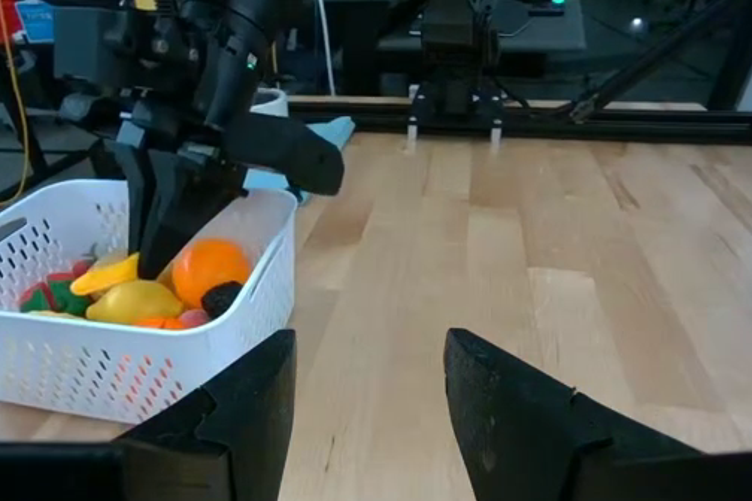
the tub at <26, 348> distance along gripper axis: 4.4 in.
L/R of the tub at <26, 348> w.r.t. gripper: Left.
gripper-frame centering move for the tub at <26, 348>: Left 6.3 in; down 2.4 in.
